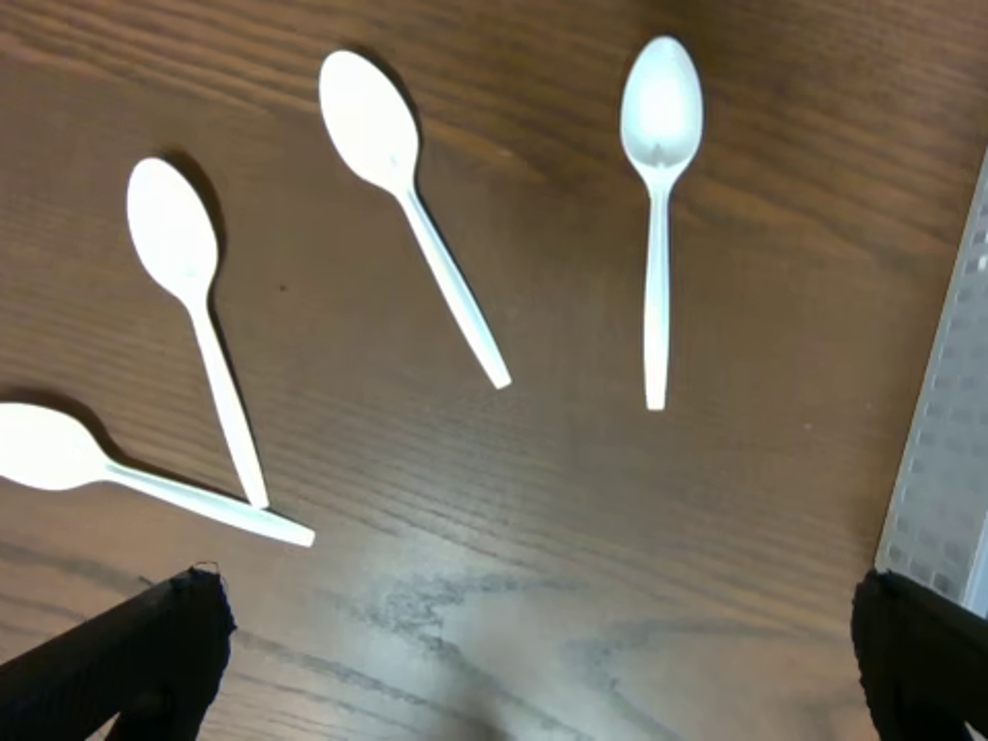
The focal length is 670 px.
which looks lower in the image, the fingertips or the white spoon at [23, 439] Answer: In the image, the fingertips appear lower than the white spoon at [23, 439].
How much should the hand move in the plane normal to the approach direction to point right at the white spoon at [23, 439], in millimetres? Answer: You'd move 240 mm to the left and 93 mm down.
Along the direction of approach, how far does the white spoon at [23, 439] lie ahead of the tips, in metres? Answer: That'd be 0.194 m.
